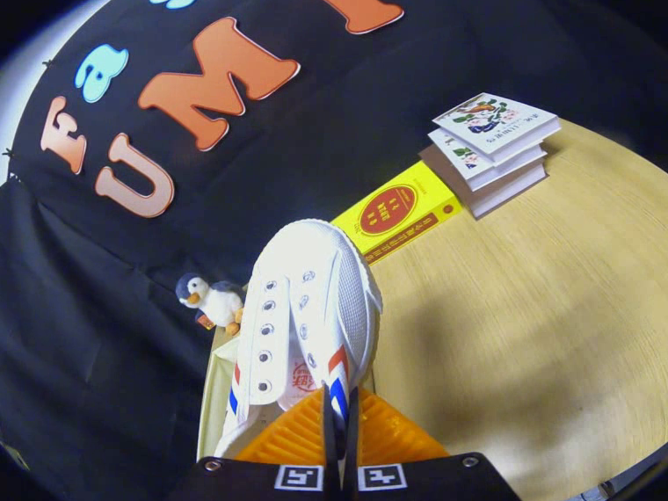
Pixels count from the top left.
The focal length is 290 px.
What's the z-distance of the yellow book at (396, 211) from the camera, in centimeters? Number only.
52.8
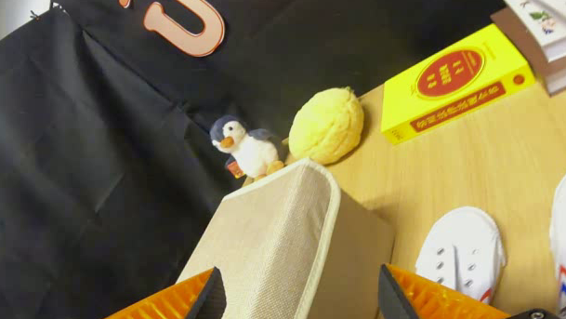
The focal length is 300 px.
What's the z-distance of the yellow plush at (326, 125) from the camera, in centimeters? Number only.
55.2
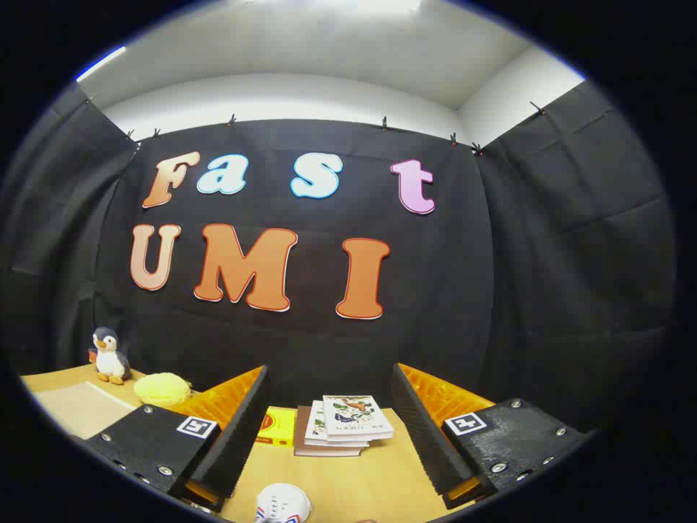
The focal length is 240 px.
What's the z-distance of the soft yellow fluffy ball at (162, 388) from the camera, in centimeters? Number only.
38.6
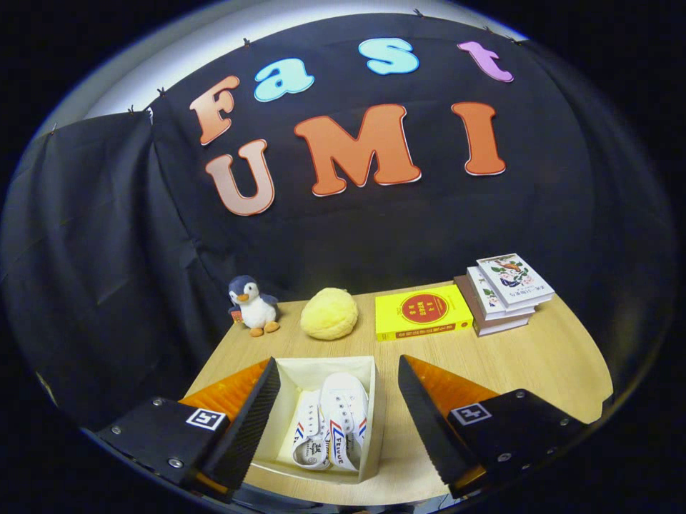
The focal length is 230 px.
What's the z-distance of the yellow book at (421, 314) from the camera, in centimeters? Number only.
57.6
